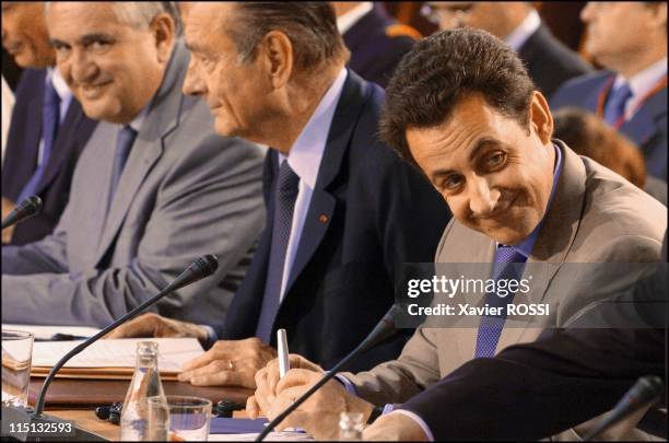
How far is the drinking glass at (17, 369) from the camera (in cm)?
548.0
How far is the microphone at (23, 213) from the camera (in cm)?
569.5
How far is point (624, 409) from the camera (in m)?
3.836
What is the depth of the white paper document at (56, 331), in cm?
792.6
